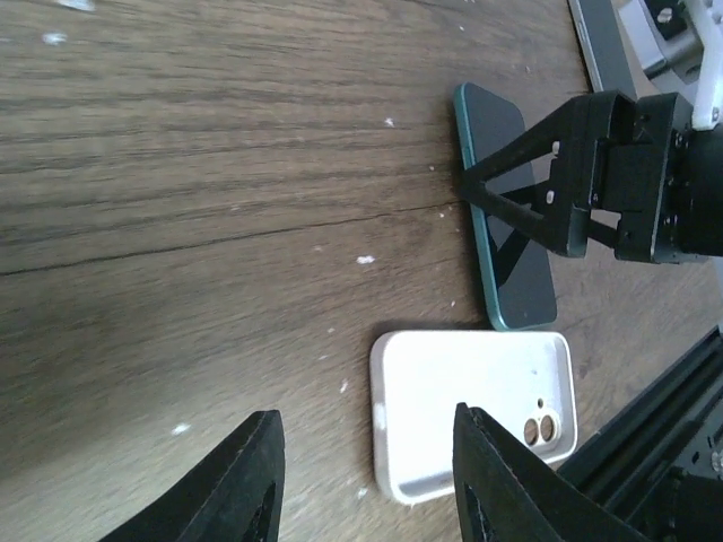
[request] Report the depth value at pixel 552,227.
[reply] 7.5 in.
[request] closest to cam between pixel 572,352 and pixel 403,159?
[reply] Pixel 403,159.
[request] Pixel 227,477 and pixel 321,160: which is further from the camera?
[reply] Pixel 321,160.
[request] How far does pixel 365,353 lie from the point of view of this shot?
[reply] 8.1 in.
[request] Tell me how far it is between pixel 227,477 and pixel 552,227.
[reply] 6.7 in.
